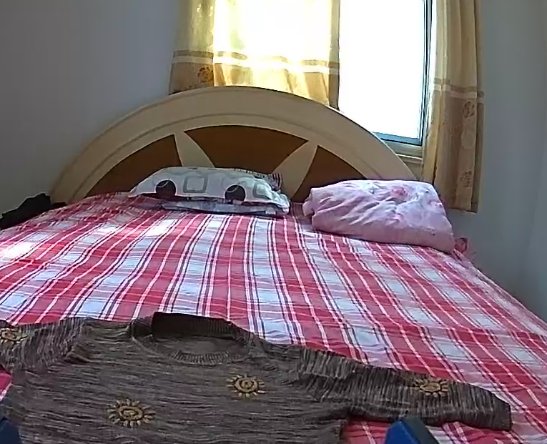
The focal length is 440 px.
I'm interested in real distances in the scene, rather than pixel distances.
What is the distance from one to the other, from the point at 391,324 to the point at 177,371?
436mm

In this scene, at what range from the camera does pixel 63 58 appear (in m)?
1.994

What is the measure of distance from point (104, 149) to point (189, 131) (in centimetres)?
43.6

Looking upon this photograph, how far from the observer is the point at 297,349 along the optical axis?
25.17 inches

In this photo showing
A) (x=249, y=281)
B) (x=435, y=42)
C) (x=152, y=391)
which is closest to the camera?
(x=152, y=391)

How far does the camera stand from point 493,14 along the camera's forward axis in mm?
1978

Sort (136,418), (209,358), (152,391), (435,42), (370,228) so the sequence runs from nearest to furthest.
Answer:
(136,418)
(152,391)
(209,358)
(370,228)
(435,42)

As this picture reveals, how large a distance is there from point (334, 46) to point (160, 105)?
2.886 ft

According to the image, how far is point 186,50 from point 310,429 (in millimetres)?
1907

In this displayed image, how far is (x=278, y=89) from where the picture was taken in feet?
6.705

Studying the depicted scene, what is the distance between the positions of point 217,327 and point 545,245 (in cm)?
209.7

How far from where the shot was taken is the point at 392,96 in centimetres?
213.2

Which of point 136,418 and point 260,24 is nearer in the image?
point 136,418

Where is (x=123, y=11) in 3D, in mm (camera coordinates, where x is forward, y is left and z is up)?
(1968, 708, 1104)

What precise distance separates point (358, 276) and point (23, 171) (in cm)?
187.4

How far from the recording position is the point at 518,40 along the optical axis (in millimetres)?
2007

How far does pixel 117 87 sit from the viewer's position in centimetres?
203.7

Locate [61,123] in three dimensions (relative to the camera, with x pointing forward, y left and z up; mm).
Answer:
(2049, 1070, 547)

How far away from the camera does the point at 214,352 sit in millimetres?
629

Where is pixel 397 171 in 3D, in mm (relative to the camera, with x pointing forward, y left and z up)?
(2028, -594, 251)

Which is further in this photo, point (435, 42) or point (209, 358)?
point (435, 42)

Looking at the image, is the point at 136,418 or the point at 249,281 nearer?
the point at 136,418

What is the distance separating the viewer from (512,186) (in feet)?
7.044
